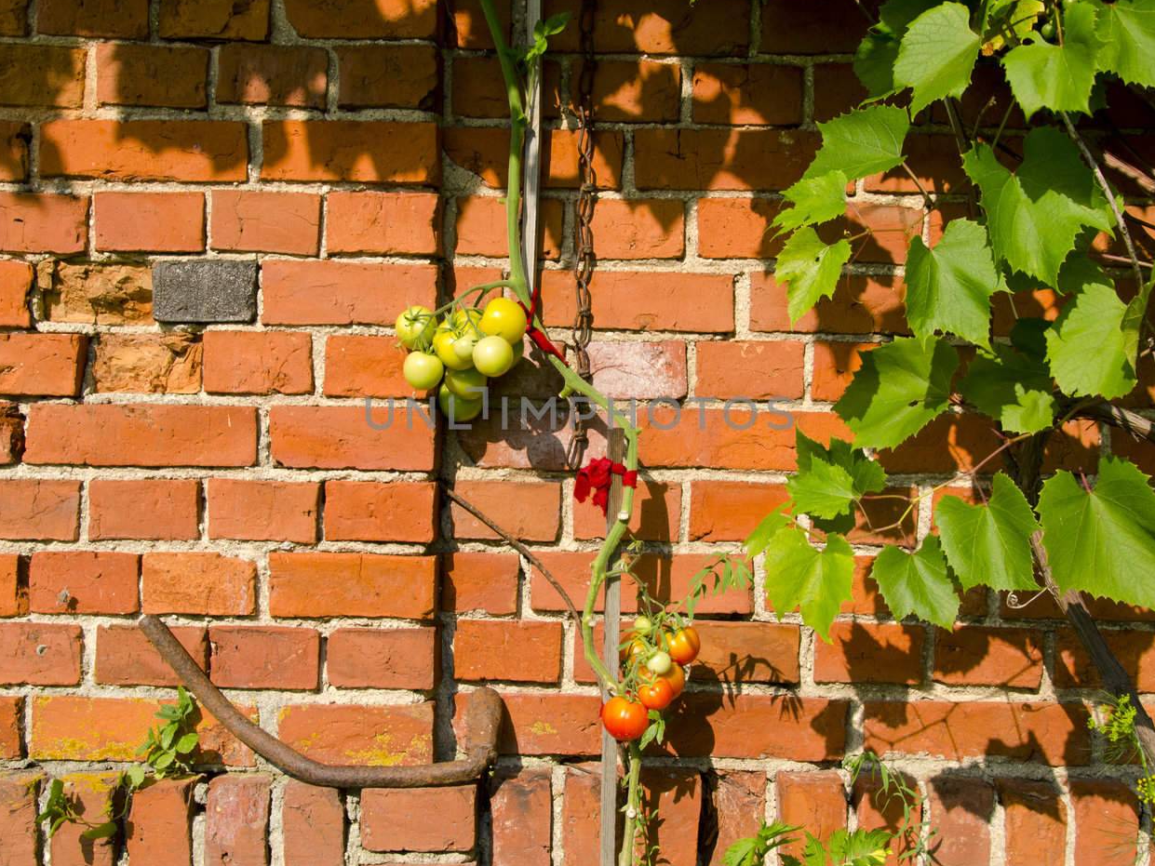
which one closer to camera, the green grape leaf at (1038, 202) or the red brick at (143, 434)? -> The green grape leaf, by the look of it.
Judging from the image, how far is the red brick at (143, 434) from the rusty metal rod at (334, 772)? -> Best guess: 0.45 metres.
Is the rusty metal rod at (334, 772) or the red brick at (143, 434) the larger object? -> It'd be the rusty metal rod.
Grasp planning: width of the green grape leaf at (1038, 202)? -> Around 0.15 metres across.
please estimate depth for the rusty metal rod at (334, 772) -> Approximately 1.30 metres.
